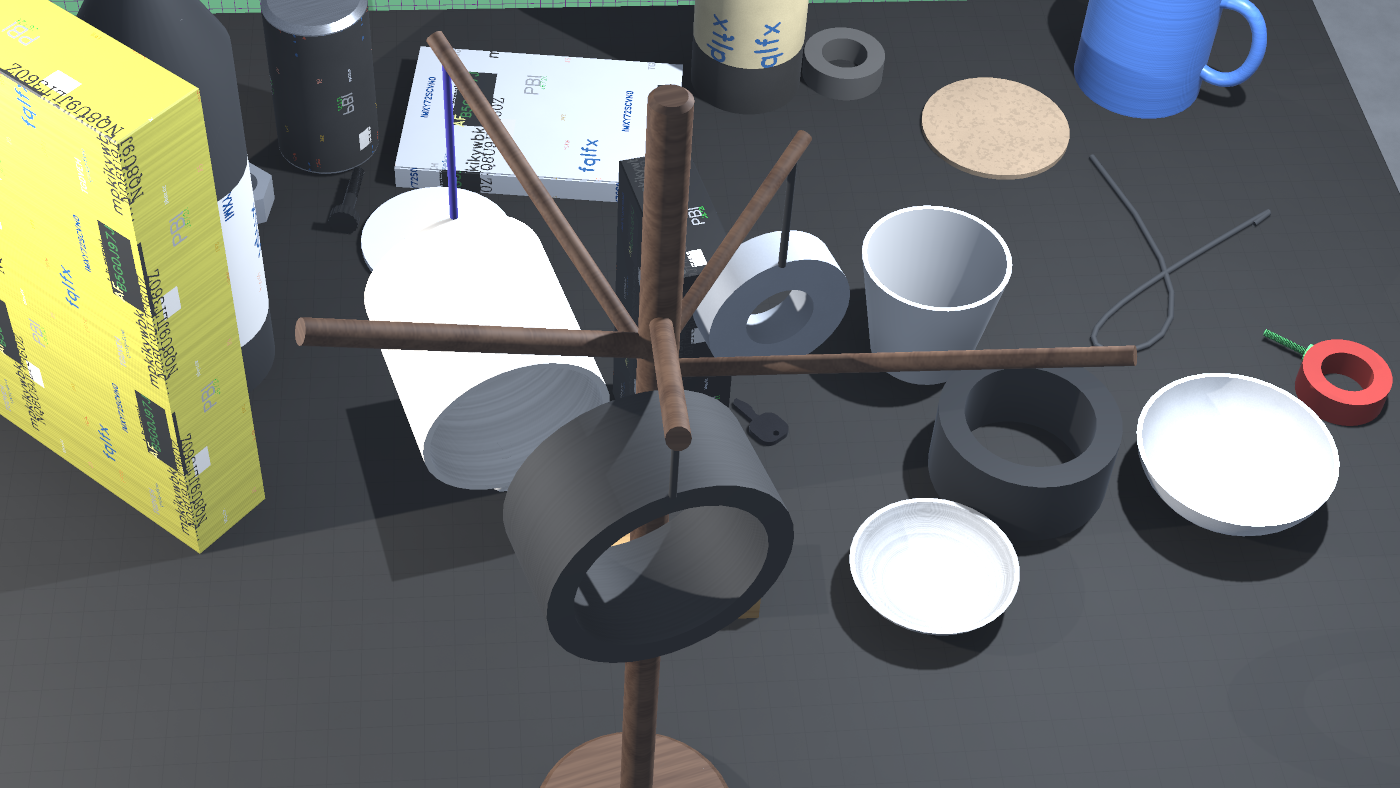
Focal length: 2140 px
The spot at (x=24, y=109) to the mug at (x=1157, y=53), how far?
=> ~0.77 m.
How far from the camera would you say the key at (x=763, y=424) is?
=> ~1.27 m.
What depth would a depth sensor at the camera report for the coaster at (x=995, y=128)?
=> ~1.46 m.
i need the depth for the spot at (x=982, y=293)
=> ~1.30 m.
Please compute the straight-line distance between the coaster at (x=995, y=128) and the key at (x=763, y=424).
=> ~0.32 m.
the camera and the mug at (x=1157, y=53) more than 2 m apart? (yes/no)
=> No.
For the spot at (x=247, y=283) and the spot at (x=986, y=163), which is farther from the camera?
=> The spot at (x=986, y=163).
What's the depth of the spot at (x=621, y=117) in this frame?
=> ~1.43 m.
